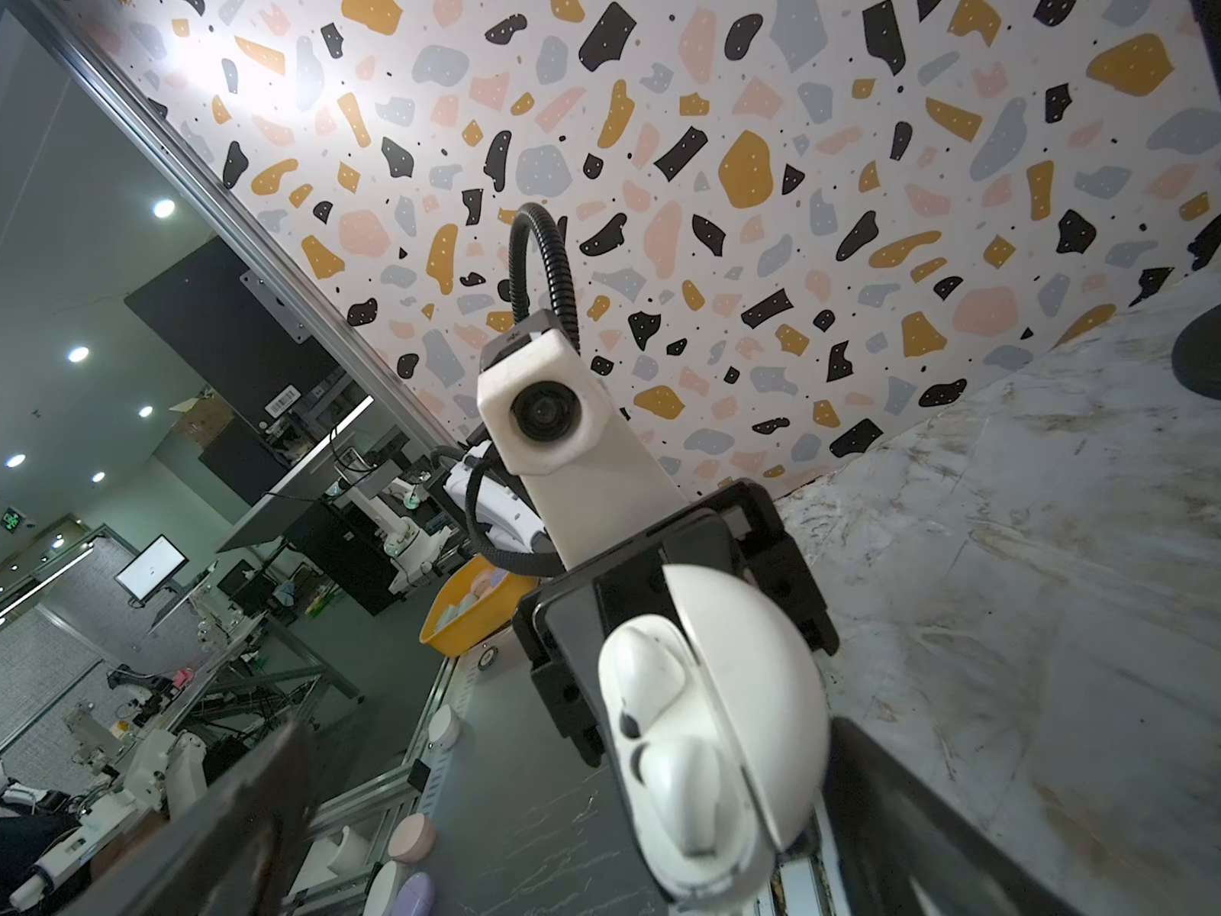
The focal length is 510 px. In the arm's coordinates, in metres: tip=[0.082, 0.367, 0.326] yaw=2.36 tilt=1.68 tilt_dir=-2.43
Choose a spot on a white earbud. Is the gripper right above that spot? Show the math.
White earbud: at (680, 771)
Going straight down, the gripper lands: below the picture
Error right in the picture ≈ 0.018 m
Error up in the picture ≈ -0.010 m (as if seen from straight overhead; perspective puts the point's pixel above the landing spot)
Picture right, in the arm's axes = (cos(yaw), sin(yaw)) = (cos(2.36), sin(2.36)) = (-0.710, 0.704)
Picture up, in the arm's axes = (-sin(yaw), cos(yaw)) = (-0.704, -0.710)
Move = error right * picture right + error up * picture up = 0.018 * (-0.710, 0.704) + (-0.010) * (-0.704, -0.710) = (-0.006, 0.020) m
Target = tip + move = (0.082, 0.367) + (-0.006, 0.020) = (0.076, 0.387) m
Length of the move = sqrt((-0.006)^2 + 0.020^2) = 0.021 m
Lined up (within 0.02 m)? 0.021 >= 0.02, so no
